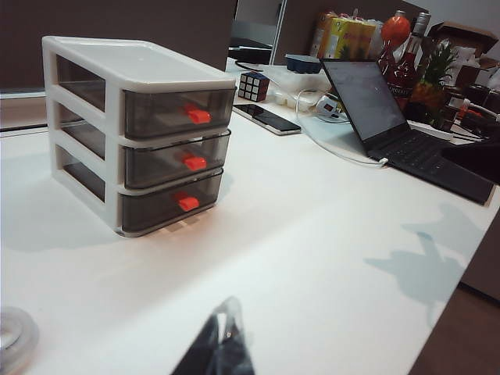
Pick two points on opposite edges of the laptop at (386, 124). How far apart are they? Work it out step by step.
Actual span ≈ 36.7 cm
Opposite edges: (323, 58), (450, 191)
Span in pixels = sqrt((450 - 323)^2 + (191 - 58)^2) = 184 px
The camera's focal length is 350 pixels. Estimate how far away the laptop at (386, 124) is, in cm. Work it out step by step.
Depth = focal length * actual span / span in pixels = 350 * 36.7 / 184 = 69.8 cm
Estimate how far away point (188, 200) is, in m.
0.390
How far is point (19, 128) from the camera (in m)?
0.530
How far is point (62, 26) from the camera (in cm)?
59.7
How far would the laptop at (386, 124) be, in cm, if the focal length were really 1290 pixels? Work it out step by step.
Depth = focal length * actual span / span in pixels = 1290 * 36.7 / 184 = 257.3 cm
